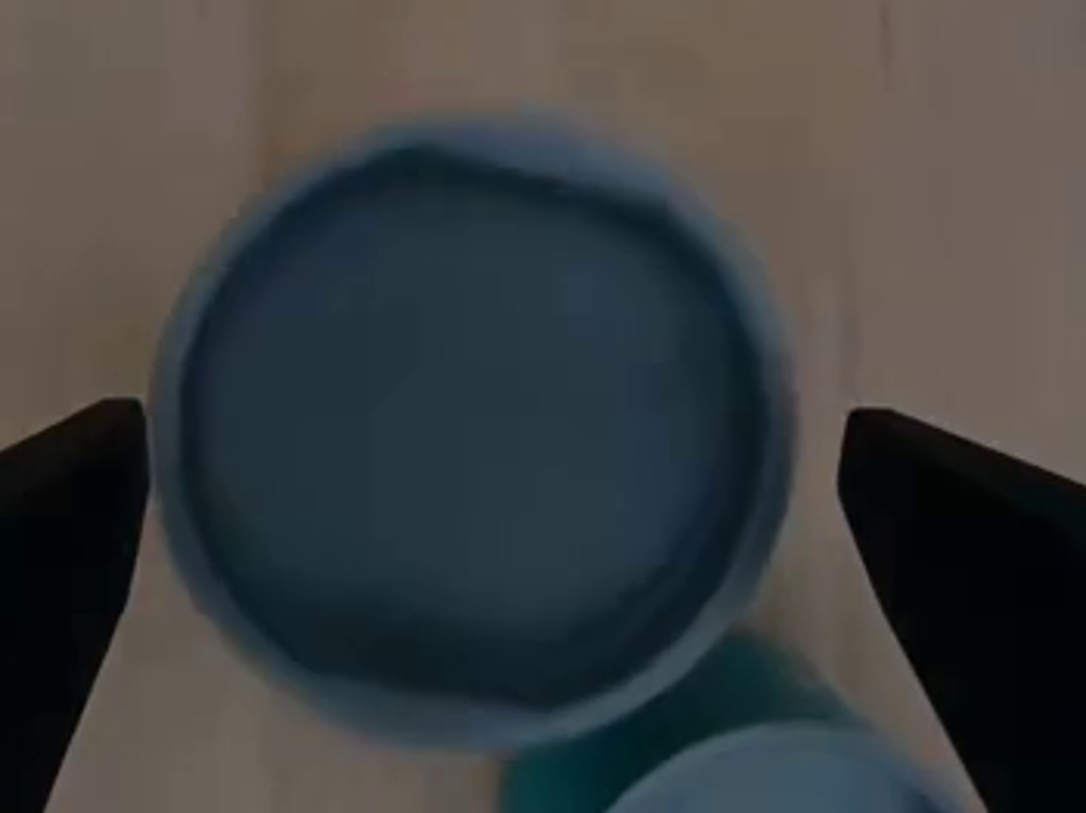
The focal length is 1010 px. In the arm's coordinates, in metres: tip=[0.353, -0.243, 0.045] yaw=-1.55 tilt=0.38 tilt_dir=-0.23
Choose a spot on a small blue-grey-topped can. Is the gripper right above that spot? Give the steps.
Small blue-grey-topped can: at (476, 467)
Going straight down, the gripper lands at: (516, 462)
Error right in the picture ≈ -0.005 m
Error up in the picture ≈ 0.000 m
Picture right, in the arm's axes = (cos(yaw), sin(yaw)) = (cos(-1.55), sin(-1.55)) = (0.021, -1.000)
Picture up, in the arm's axes = (-sin(yaw), cos(yaw)) = (1.000, 0.021)
Move = error right · picture right + error up · picture up = -0.005 · (0.021, -1.000) + 0.000 · (1.000, 0.021) = (0.000, 0.005) m
Goal = tip + move = (0.353, -0.243) + (0.000, 0.005) = (0.353, -0.238) m
Distance to move = √(0.000² + 0.005²) = 0.005 m
Lined up (within 0.02 m)? 0.005 < 0.02, so yes
